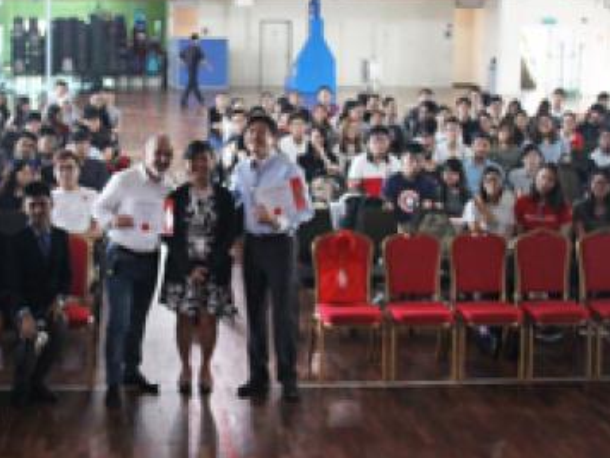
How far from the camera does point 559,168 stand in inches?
492

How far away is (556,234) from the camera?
342 inches

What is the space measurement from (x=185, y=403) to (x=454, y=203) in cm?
344

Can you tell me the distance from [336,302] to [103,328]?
7.35ft

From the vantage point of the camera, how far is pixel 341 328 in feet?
29.6

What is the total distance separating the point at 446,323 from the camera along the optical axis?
324 inches

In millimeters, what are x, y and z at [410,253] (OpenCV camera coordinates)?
(685, 157, 8588)

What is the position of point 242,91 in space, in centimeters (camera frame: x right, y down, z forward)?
(-140, -306, 2892)

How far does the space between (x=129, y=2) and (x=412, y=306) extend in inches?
941

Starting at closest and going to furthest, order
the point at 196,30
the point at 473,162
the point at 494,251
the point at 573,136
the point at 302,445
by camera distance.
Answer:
the point at 302,445 → the point at 494,251 → the point at 473,162 → the point at 573,136 → the point at 196,30

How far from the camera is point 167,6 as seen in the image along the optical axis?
99.3 ft

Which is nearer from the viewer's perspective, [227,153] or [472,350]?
[472,350]

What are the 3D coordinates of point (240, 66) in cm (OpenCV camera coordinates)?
(-149, -376, 2992)

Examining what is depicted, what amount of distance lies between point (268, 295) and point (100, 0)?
2398 centimetres

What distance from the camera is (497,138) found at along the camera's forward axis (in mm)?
13819

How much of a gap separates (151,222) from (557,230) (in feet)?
10.2

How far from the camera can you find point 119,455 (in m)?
6.94

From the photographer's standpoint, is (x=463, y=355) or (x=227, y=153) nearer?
(x=463, y=355)

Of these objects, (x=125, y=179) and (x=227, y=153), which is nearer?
(x=125, y=179)

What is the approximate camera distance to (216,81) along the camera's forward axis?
2895 cm

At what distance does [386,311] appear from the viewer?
8298mm

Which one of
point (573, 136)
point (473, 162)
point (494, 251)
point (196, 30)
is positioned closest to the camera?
point (494, 251)

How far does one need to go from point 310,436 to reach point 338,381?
1122 millimetres
